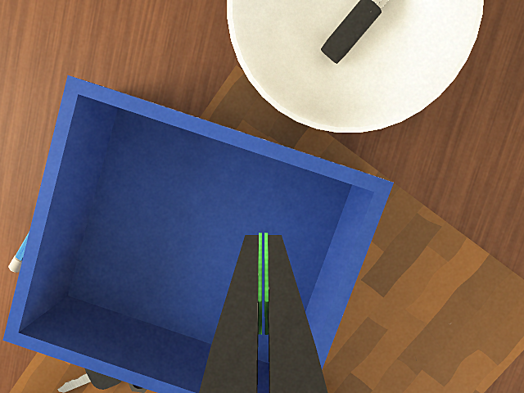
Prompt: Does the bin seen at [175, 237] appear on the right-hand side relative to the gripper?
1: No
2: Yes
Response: 1

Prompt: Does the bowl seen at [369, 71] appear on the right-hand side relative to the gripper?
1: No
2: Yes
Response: 2

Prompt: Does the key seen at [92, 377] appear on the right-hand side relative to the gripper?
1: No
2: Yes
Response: 1

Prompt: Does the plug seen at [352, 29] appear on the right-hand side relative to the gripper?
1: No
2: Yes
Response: 2

